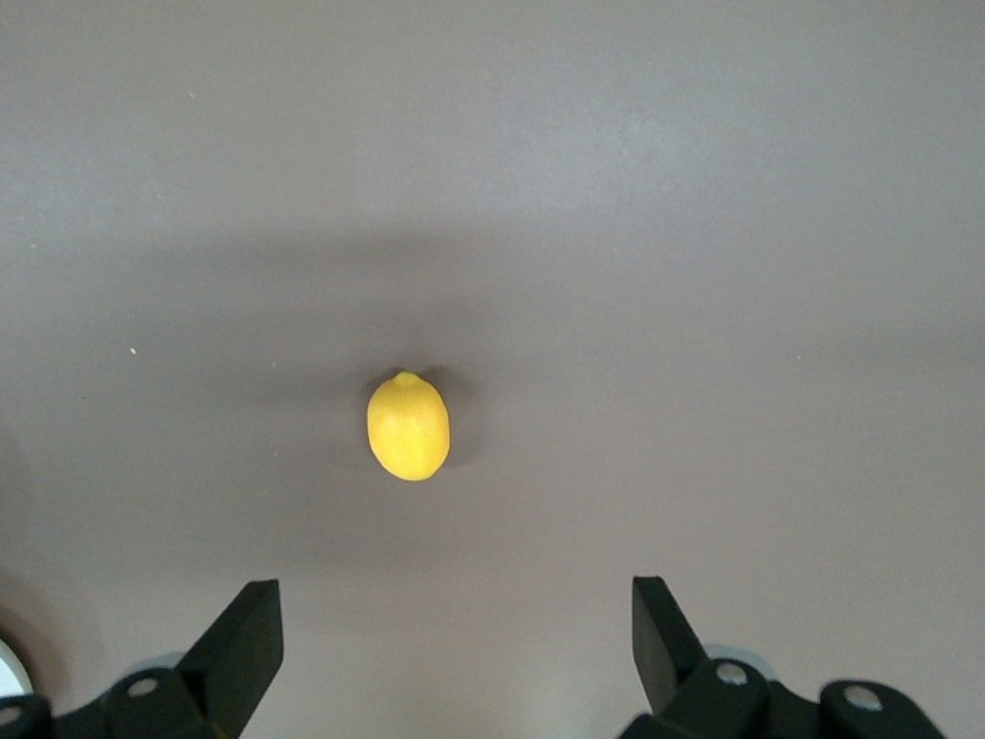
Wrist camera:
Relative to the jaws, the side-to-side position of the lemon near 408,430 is 5.4 centimetres left.
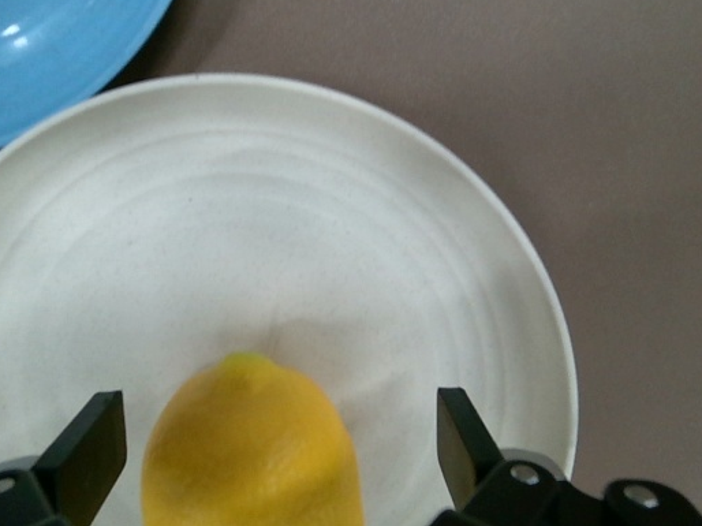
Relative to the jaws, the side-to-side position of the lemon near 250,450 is 0.7 centimetres left.
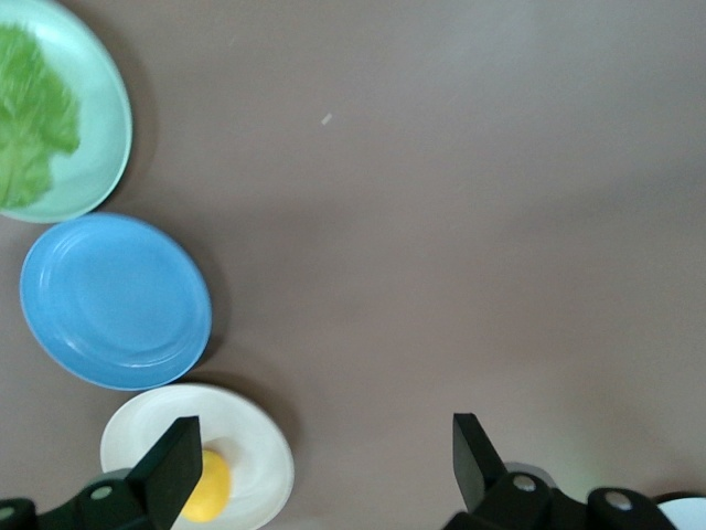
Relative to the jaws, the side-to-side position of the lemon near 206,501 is 15.5 centimetres left.
